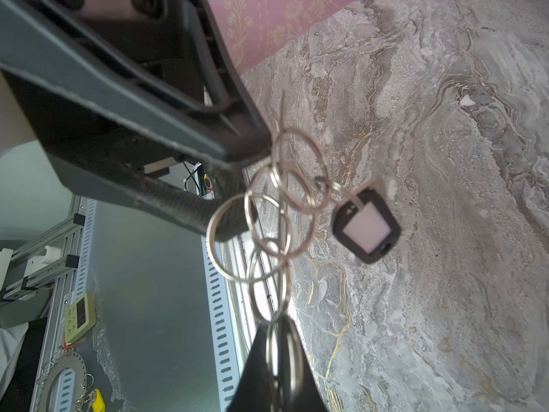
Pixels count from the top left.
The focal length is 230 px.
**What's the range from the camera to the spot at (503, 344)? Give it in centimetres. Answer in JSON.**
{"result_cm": 25.8}

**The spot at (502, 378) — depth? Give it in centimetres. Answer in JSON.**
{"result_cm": 25.0}

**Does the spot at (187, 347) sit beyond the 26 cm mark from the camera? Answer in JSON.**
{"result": true}

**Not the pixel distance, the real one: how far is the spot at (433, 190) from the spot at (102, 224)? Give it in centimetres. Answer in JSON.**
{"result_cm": 75.8}

